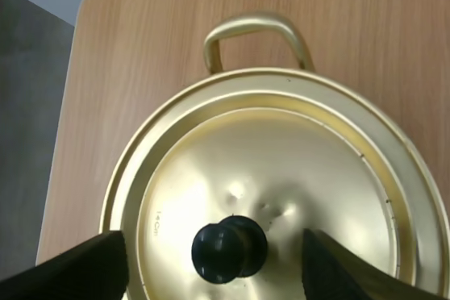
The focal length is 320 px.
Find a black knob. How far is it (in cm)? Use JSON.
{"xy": [227, 249], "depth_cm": 12.0}
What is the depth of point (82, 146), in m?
0.296
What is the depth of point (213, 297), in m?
0.150
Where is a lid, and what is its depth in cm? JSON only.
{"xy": [306, 172], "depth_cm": 14.7}
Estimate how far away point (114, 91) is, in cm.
29.1
